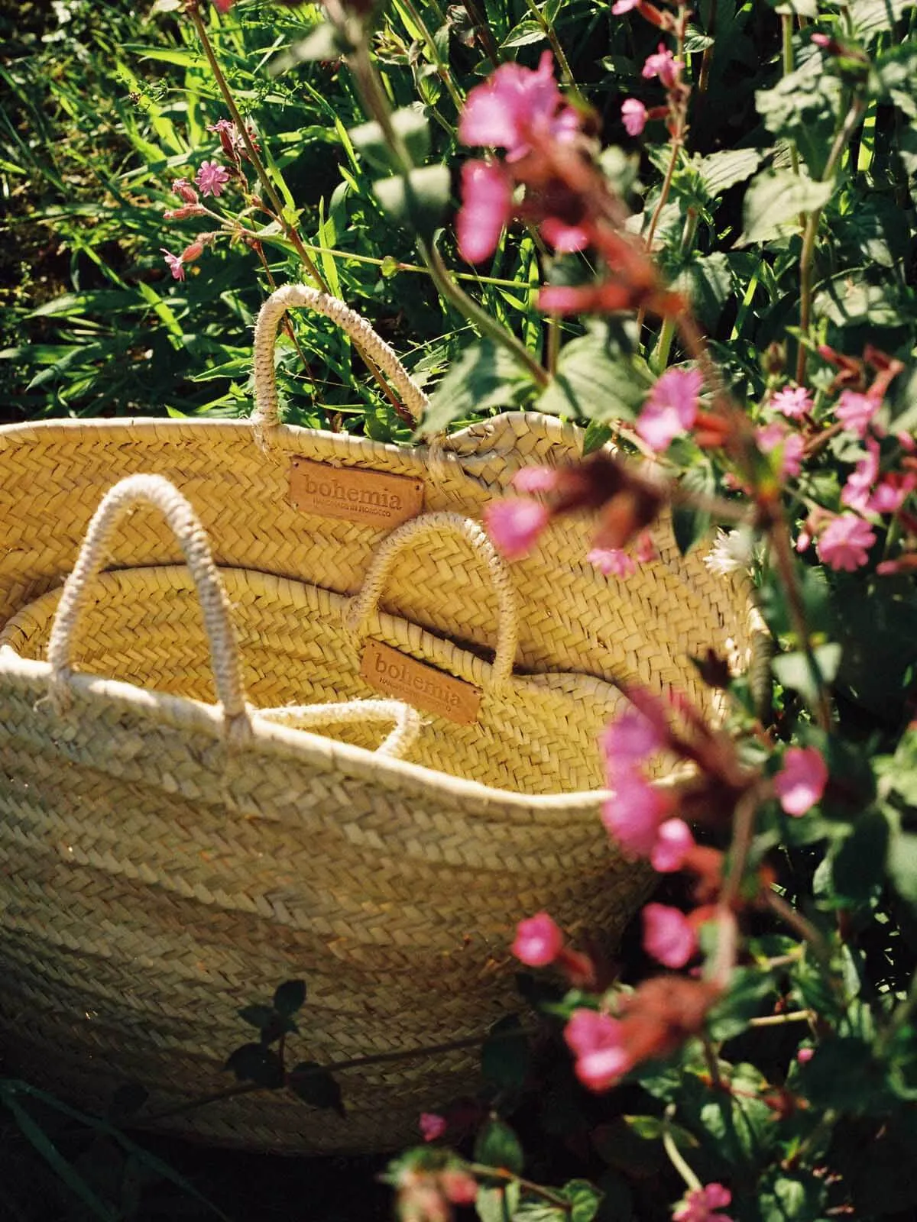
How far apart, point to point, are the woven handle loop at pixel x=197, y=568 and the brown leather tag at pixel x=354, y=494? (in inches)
11 in

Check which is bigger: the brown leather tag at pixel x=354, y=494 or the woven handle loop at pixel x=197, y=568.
the woven handle loop

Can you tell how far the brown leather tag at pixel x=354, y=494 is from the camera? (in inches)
46 in

